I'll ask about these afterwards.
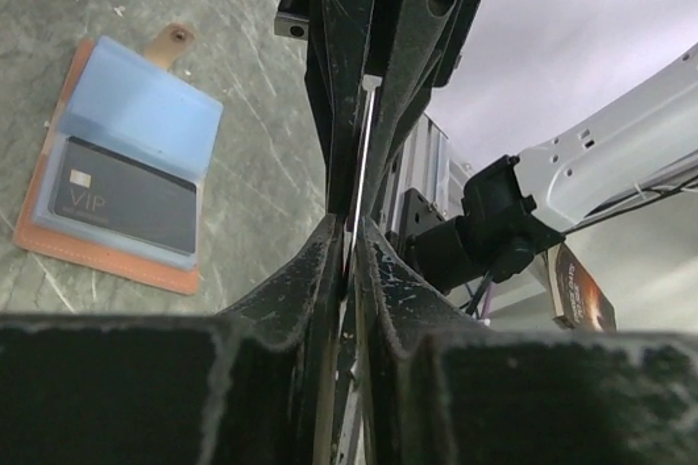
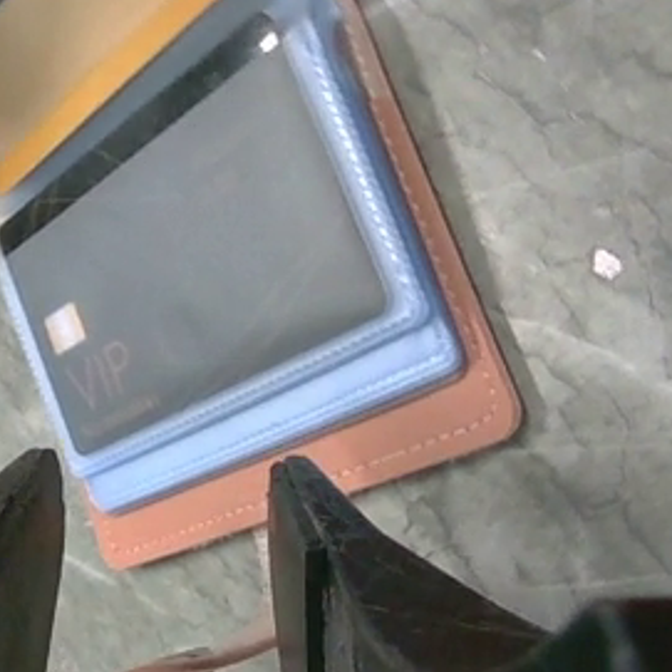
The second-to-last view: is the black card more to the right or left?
left

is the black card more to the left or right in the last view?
left

